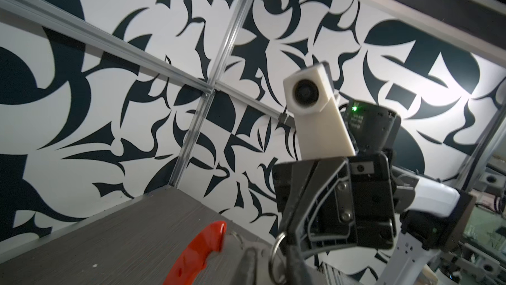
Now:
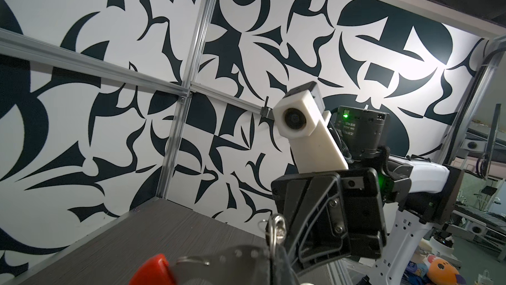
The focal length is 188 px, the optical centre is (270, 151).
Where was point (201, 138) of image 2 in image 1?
[218, 135]
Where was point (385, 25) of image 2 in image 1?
[412, 48]
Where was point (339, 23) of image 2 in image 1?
[365, 41]
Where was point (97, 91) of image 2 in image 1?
[134, 78]
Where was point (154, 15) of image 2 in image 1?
[194, 15]
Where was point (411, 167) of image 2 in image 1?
moved
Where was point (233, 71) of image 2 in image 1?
[257, 75]
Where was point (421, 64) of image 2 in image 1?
[445, 90]
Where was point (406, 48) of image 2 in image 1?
[431, 73]
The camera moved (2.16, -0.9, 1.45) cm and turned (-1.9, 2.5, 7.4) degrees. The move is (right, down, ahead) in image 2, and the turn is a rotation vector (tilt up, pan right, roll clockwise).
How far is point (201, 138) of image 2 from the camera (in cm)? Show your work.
Same point in image 1: (218, 135)
Lens distortion: small
Corrected for the turn = (218, 135) rotated by (1.9, -2.5, -7.4) degrees = (207, 136)
Shift in x = 207 - 201 = 6 px, too small to triangulate
Depth by eye ≈ 78.1 cm
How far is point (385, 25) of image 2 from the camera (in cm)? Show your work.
Same point in image 1: (412, 48)
Lens distortion: small, but non-square pixels can throw off triangulation
Depth by eye ≈ 68.4 cm
